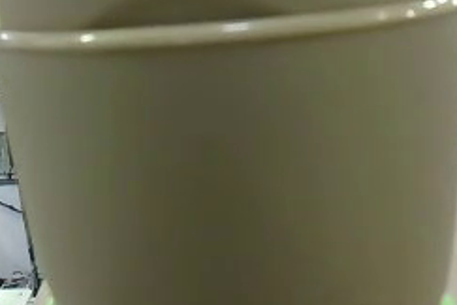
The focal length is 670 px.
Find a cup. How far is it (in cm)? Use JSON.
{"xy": [243, 183], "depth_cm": 8.6}
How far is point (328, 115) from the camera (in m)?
0.084
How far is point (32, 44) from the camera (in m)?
0.089
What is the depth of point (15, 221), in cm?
233.3
